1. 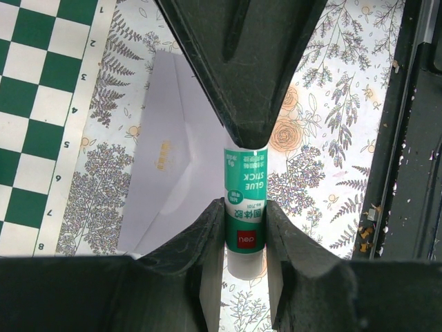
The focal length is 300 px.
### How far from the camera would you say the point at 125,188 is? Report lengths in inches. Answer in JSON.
{"result_in": 13.0}

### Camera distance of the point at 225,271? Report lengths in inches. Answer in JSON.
{"result_in": 13.0}

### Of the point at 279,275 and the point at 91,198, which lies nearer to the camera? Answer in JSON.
{"result": "point at 279,275"}

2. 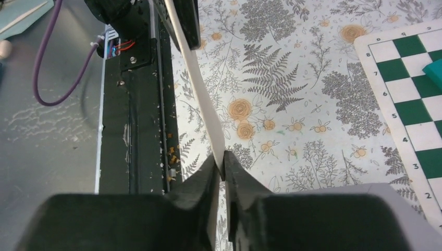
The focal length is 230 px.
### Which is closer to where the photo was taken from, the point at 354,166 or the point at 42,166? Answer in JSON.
{"result": "point at 354,166"}

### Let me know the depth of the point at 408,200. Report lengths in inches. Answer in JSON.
{"result_in": 11.2}

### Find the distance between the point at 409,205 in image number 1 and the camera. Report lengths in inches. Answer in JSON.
{"result_in": 12.8}

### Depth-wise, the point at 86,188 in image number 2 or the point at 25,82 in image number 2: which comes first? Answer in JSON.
{"result": "point at 86,188 in image number 2"}

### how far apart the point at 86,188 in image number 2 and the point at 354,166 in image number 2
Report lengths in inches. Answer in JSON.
{"result_in": 17.1}

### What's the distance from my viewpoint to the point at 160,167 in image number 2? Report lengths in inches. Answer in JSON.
{"result_in": 14.9}

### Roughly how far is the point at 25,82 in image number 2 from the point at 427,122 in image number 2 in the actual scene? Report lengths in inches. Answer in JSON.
{"result_in": 31.7}

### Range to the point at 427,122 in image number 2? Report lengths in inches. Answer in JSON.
{"result_in": 12.2}

